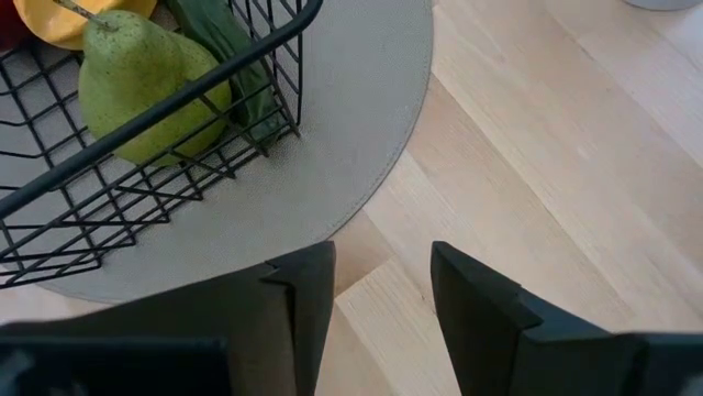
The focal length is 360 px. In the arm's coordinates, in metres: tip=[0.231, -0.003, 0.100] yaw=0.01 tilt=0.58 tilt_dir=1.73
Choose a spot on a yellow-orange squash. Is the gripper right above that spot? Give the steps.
Yellow-orange squash: pixel (55, 23)
Spot straight below the gripper: (386, 269)
Offset right in the picture: about -0.204 m
Offset up in the picture: about 0.148 m
Picture right, in the arm's axes = (cos(yaw), sin(yaw)) = (cos(0.01), sin(0.01)) = (1.000, 0.010)
Picture up, in the arm's axes = (-sin(yaw), cos(yaw)) = (-0.010, 1.000)
Move = offset right * picture right + offset up * picture up = -0.204 * (1.000, 0.010) + 0.148 * (-0.010, 1.000) = (-0.205, 0.146) m
Target = tip + move = (0.231, -0.003) + (-0.205, 0.146) = (0.026, 0.143) m
Distance to move = sqrt((-0.205)^2 + 0.146^2) = 0.252 m
Lined up (within 0.02 m)? 0.252 >= 0.02, so no
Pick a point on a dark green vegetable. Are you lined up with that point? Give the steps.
Dark green vegetable: pixel (205, 20)
Spot straight below the gripper: (386, 269)
Offset right in the picture: about -0.110 m
Offset up in the picture: about 0.151 m
Picture right, in the arm's axes = (cos(yaw), sin(yaw)) = (cos(0.01), sin(0.01)) = (1.000, 0.010)
Picture up, in the arm's axes = (-sin(yaw), cos(yaw)) = (-0.010, 1.000)
Move = offset right * picture right + offset up * picture up = -0.110 * (1.000, 0.010) + 0.151 * (-0.010, 1.000) = (-0.112, 0.150) m
Target = tip + move = (0.231, -0.003) + (-0.112, 0.150) = (0.119, 0.147) m
Distance to move = sqrt((-0.112)^2 + 0.150^2) = 0.187 m
Lined up (within 0.02 m)? 0.187 >= 0.02, so no
